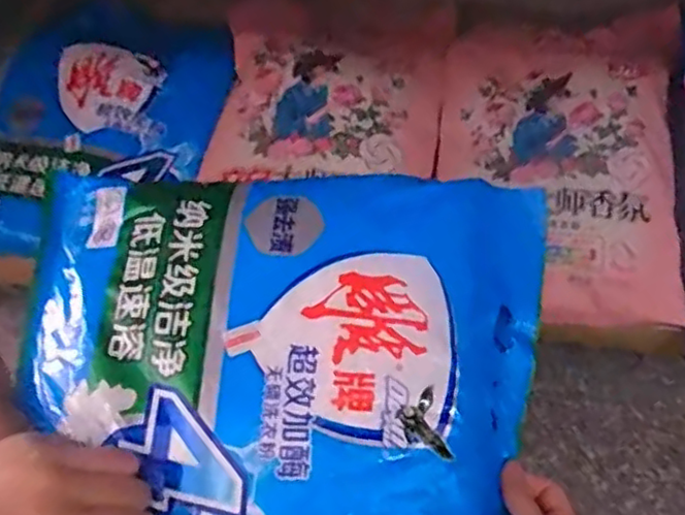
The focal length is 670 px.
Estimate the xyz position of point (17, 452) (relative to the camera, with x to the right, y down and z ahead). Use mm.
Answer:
(-162, 99, 348)

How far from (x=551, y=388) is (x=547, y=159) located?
0.903 feet

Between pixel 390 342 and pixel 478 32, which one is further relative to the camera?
pixel 478 32

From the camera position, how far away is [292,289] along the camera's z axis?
412mm

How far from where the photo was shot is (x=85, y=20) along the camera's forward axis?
855 mm

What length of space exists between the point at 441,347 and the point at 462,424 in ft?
0.16

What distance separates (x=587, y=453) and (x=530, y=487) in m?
0.38

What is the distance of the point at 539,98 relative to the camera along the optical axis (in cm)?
73.4

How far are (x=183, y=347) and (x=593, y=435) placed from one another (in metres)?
0.54

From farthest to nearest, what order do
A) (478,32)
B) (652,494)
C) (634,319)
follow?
1. (478,32)
2. (652,494)
3. (634,319)

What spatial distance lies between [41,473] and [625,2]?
28.60 inches

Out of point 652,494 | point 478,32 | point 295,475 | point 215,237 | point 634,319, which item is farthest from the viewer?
point 478,32

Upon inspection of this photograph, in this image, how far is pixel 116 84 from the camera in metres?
0.81

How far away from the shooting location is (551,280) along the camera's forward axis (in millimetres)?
636

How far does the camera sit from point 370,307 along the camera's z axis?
40.8cm

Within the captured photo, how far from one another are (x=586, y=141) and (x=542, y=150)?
0.151ft

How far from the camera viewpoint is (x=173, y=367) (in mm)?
398

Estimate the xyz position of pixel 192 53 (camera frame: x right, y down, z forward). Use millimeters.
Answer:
(-171, -234, 836)

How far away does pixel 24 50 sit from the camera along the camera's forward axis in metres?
0.85

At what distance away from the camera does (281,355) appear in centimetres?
39.4

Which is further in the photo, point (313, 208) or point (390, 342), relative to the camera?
point (313, 208)

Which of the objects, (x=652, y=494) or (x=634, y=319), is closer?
(x=634, y=319)

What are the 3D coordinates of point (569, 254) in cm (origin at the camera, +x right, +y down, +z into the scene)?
(22.4, -0.3, 63.9)
